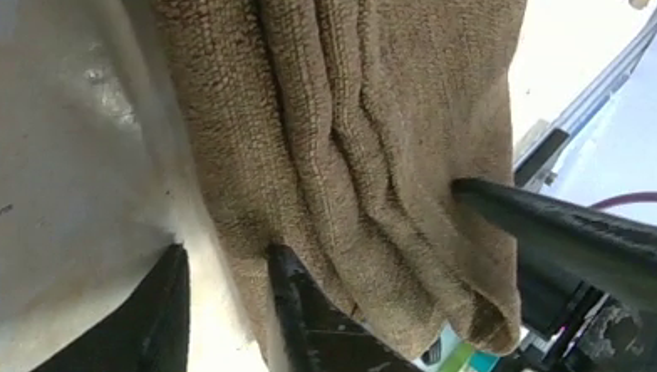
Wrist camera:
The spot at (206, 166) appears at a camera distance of 122 mm.
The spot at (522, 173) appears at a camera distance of 482 mm.
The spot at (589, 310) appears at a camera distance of 427 mm.
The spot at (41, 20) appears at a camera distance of 82 mm.
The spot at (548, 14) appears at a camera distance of 299 mm.
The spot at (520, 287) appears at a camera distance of 441 mm.
